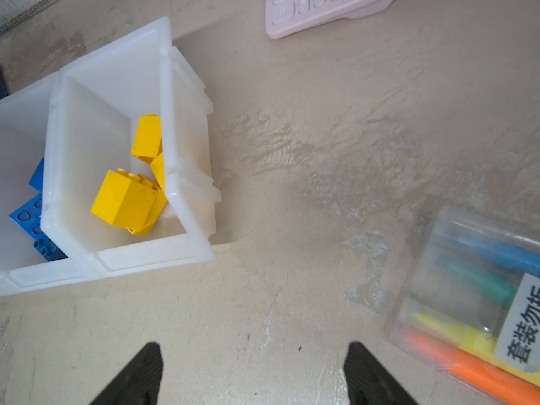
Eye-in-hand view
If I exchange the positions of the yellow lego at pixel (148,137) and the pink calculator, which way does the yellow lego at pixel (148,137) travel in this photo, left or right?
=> Right.
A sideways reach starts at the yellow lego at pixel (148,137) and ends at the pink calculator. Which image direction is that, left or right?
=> Right.
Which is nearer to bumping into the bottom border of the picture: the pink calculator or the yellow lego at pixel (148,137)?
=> The yellow lego.
